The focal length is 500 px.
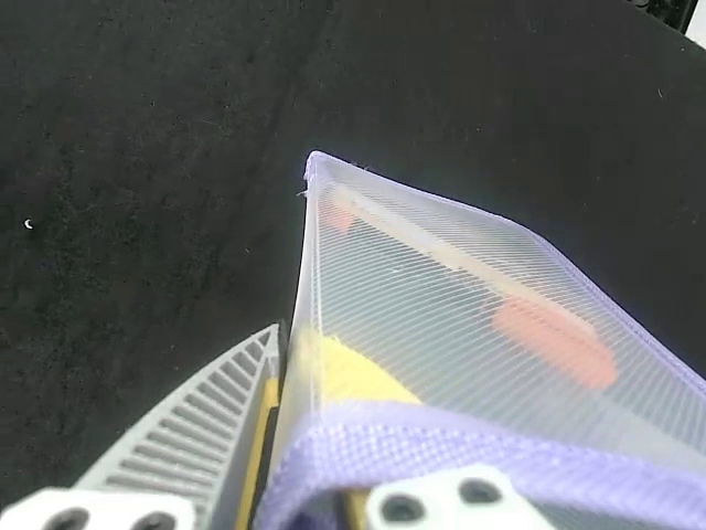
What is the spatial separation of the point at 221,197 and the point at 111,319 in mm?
77

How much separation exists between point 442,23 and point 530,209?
0.108 metres

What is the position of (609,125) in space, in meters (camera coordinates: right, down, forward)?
(0.147, -0.073, 0.277)

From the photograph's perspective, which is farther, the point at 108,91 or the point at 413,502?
the point at 108,91

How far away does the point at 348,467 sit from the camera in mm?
88

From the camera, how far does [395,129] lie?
0.259 meters

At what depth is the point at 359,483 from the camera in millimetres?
87

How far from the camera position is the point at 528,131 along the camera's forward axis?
0.270 metres

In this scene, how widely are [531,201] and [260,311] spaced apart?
0.509 ft

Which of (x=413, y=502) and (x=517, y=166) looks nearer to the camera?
(x=413, y=502)

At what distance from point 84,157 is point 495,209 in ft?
0.675

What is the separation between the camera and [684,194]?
0.936ft

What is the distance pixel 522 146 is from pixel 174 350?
20.8 centimetres

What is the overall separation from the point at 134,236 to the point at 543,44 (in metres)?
0.233

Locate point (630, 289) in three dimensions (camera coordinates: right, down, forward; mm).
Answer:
(161, 18, 281)

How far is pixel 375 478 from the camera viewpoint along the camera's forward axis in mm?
87

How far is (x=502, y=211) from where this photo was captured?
0.267 m

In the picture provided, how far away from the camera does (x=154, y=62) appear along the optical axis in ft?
0.792

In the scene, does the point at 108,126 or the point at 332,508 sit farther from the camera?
the point at 108,126

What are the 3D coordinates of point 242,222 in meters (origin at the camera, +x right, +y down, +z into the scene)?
(-0.049, -0.018, 0.247)

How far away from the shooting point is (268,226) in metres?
0.249
